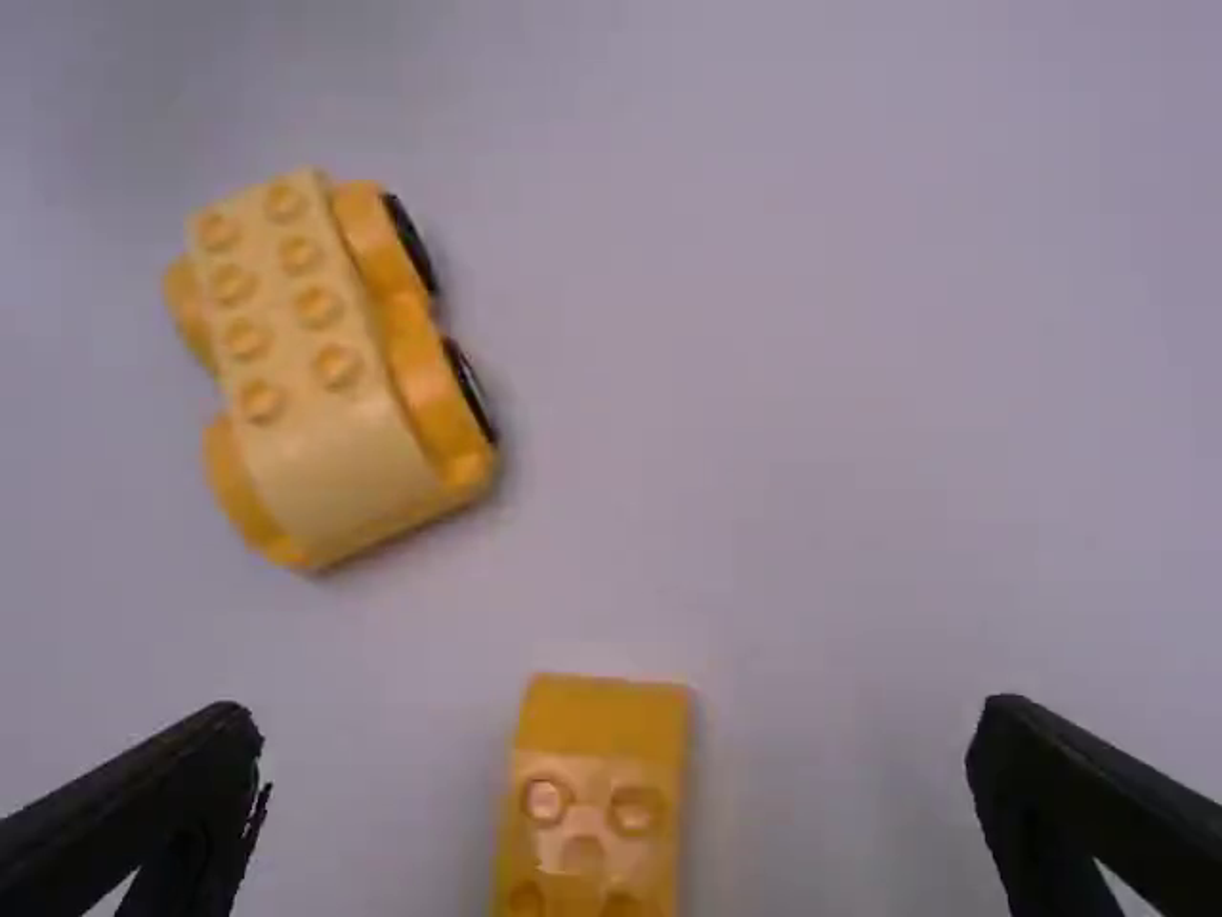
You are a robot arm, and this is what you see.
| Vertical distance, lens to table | 0.166 meters |
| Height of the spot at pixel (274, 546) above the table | 0.021 meters |
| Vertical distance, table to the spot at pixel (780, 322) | 0.000 meters |
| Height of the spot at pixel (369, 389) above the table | 0.041 meters |
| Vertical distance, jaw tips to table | 0.065 meters |
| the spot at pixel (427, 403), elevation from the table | 0.032 meters |
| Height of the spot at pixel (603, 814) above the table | 0.022 meters |
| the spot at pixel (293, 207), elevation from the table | 0.043 meters |
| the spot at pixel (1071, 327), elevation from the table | 0.000 meters |
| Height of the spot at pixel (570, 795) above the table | 0.022 meters |
